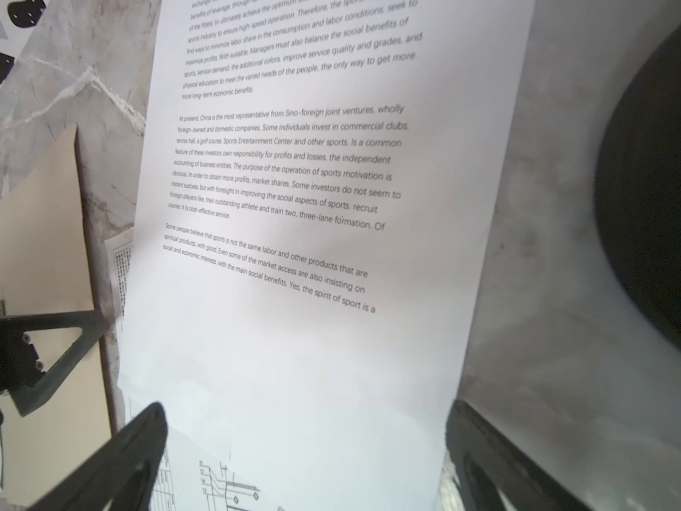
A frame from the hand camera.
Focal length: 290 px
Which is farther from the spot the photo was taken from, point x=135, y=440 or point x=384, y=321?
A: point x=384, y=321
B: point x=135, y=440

A

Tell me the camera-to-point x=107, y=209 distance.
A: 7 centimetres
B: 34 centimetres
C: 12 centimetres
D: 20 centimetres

D

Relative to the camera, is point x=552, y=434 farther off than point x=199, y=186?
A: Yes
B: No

B

